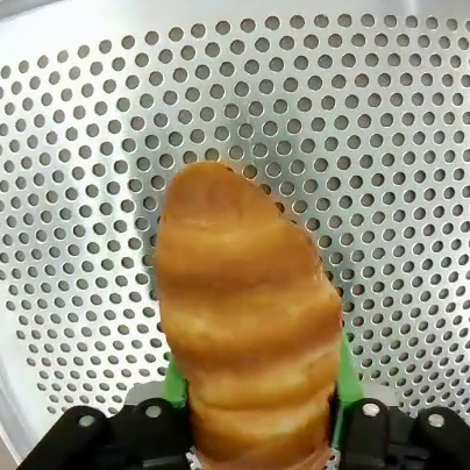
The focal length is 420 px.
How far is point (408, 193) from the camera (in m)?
0.148
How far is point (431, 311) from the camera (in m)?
0.166
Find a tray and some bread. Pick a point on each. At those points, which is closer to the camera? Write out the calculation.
Tray: pixel (424, 101), depth ≈ 13.7 cm
Bread: pixel (253, 310), depth ≈ 10.4 cm
Compare the depths: 10.4 < 13.7
Closer: bread
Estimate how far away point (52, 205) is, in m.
0.142
